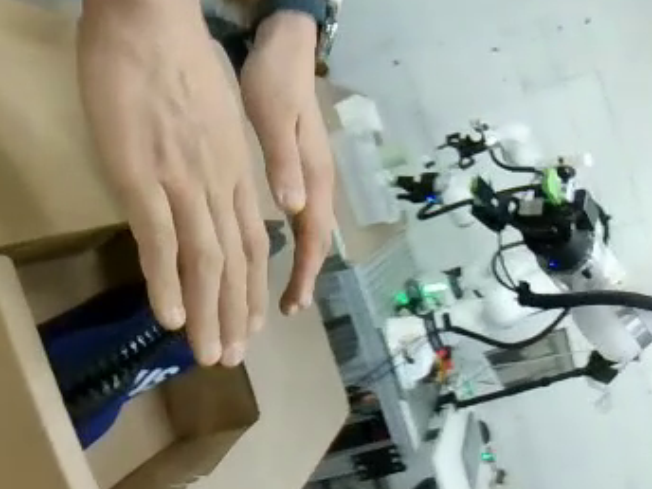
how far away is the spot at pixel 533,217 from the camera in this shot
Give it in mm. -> Around 755 mm.
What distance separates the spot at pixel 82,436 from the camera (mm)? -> Around 362 mm.
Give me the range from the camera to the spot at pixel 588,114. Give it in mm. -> Around 3032 mm.
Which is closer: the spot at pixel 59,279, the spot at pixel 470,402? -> The spot at pixel 59,279.
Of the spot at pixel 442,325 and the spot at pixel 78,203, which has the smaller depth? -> The spot at pixel 78,203.
